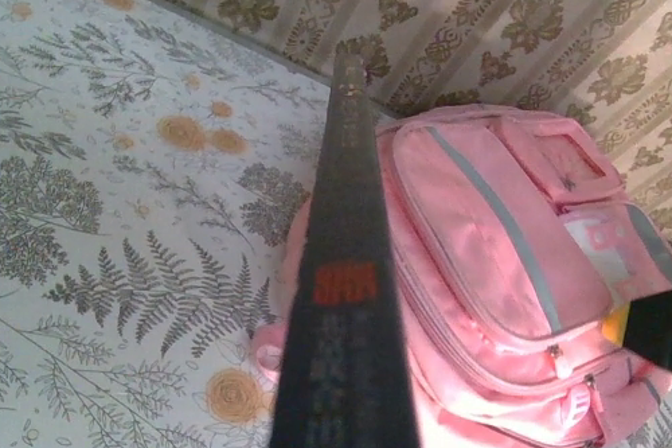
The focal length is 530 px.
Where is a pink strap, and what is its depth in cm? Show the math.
Pixel: (270, 338)
Opposite edges: (263, 372), (271, 324)
Span in the image = √((271 − 263)² + (372 − 324)²) = 49 px
Actual span ≈ 3.9 cm
Distance = focal length × actual span ÷ span in the image = 530 × 3.9 ÷ 49 = 42.2 cm
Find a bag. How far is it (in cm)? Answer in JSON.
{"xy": [520, 237], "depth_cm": 42.6}
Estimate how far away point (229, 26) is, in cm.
57.1
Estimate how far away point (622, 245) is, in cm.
50.8
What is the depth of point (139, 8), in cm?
49.7
